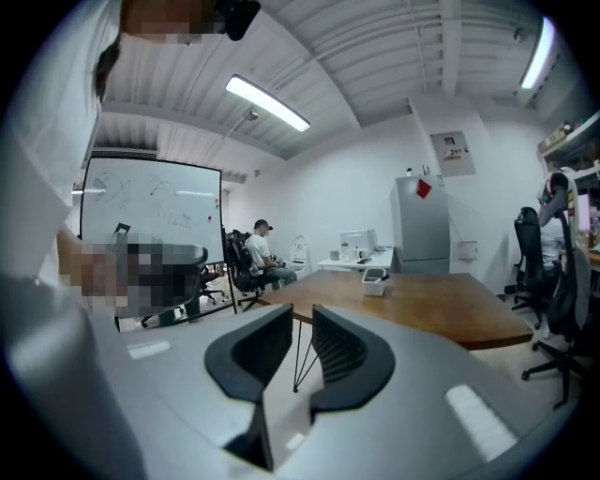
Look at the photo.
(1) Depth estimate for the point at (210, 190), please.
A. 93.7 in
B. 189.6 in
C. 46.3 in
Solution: C.
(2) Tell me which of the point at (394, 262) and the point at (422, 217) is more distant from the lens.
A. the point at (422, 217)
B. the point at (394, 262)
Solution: B.
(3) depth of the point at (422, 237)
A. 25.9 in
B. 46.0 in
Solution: B.
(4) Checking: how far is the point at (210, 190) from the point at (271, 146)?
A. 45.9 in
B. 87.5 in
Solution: B.
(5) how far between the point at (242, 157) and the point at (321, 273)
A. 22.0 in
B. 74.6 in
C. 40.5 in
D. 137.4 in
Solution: D.
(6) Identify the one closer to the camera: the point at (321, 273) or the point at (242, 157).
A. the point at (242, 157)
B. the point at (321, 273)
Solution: B.
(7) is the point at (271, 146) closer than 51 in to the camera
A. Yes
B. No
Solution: B.
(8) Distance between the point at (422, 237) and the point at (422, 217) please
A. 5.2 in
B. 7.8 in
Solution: B.
